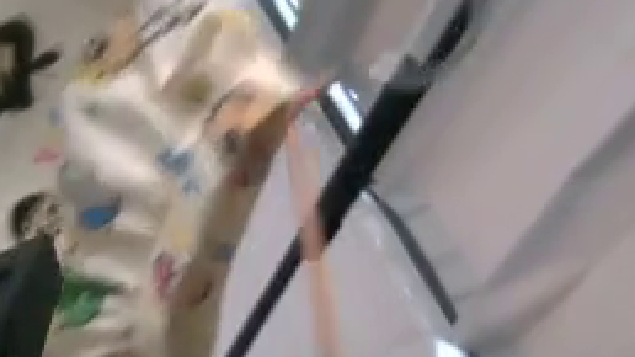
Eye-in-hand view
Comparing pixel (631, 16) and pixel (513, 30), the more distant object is pixel (513, 30).
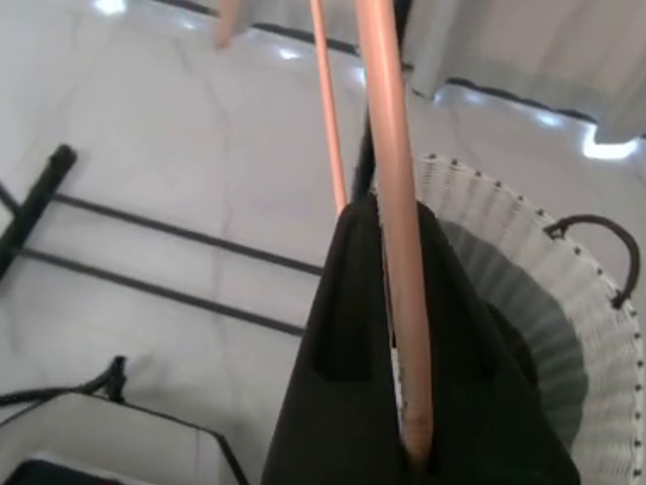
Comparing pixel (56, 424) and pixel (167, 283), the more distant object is pixel (167, 283).
